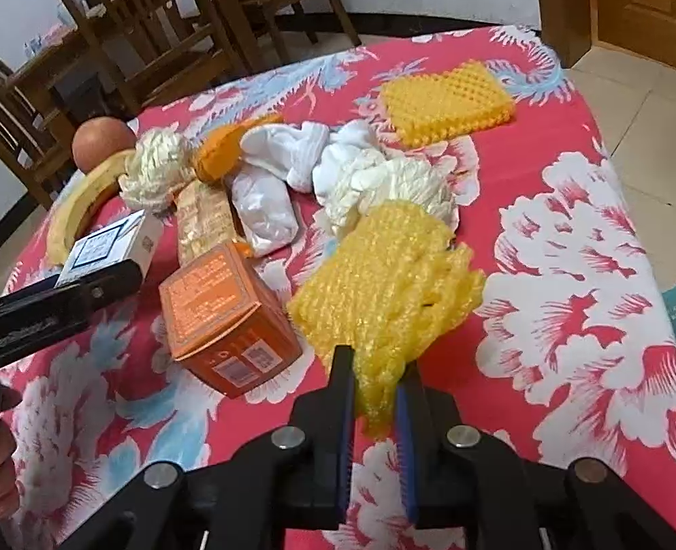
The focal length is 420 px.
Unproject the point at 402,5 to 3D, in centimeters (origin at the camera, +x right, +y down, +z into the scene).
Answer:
(25.7, -114.1, 149.5)

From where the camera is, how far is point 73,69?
94.8 cm

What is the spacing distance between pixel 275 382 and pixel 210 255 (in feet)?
0.218

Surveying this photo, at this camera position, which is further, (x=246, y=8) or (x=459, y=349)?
(x=246, y=8)

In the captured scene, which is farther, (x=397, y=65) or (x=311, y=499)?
(x=397, y=65)

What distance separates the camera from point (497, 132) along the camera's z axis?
0.800 ft

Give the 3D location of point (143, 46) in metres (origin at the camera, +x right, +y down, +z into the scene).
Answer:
(-0.552, -0.617, 0.945)

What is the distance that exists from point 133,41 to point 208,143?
1.005m

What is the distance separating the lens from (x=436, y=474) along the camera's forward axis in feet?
0.235

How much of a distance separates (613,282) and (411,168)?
0.107 metres

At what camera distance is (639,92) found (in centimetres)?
97.2

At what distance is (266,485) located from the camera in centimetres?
6.6

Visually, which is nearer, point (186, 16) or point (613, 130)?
point (613, 130)

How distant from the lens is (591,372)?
0.141 m

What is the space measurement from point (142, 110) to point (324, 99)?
3.142ft

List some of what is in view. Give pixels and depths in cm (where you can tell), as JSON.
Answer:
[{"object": "cracker pack", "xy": [201, 217], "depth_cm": 25.6}, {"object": "orange carton", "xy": [227, 323], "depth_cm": 16.0}, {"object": "yellow foam fruit net", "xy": [388, 288]}]

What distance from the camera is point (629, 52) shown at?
3.567 ft

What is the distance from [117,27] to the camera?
0.871 metres
